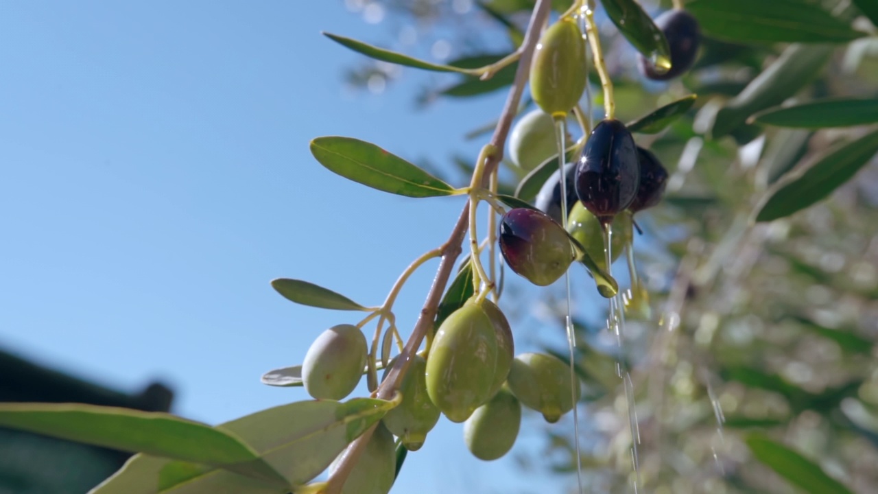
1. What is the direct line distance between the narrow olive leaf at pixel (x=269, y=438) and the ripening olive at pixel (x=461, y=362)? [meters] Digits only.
0.034
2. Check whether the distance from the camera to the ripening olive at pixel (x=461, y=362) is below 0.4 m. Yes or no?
Yes.
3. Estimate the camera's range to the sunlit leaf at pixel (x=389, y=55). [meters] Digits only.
0.273
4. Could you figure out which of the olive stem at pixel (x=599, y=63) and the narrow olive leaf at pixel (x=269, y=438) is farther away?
olive stem
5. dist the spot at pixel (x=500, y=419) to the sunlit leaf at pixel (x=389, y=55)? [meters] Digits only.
0.086
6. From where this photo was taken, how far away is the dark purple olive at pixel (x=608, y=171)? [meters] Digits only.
0.222
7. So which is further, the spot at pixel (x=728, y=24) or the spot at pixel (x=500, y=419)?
spot at pixel (x=728, y=24)
